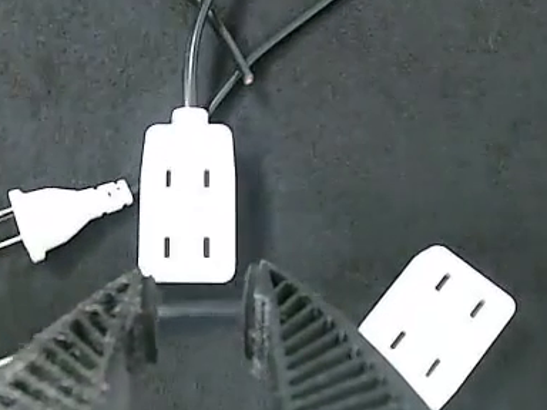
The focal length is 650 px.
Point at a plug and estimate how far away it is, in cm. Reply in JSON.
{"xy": [49, 215], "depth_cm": 20.9}
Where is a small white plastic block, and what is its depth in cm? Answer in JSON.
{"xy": [442, 312], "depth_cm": 18.5}
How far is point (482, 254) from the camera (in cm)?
20.1
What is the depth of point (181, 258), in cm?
17.7
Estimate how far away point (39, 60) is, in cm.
23.3
